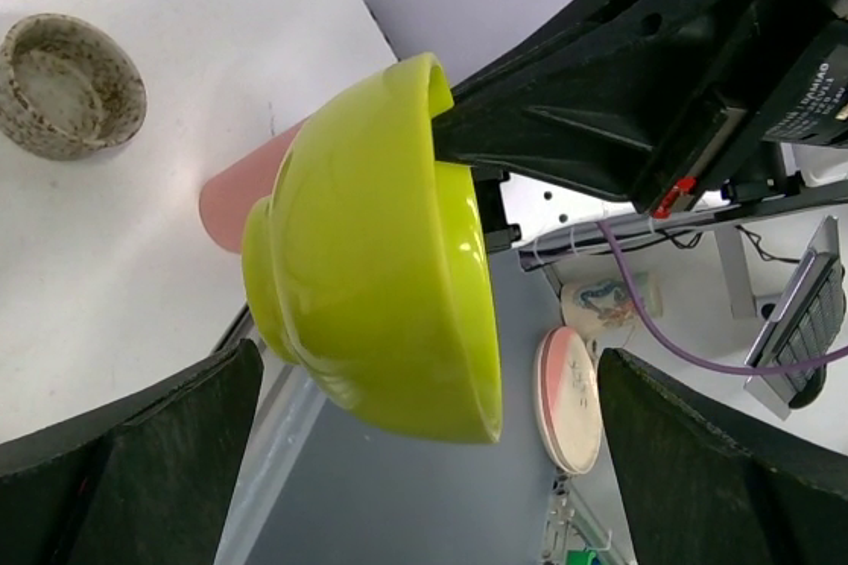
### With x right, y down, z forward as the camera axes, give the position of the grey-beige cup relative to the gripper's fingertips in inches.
(-8.5, -5.1, 7.4)

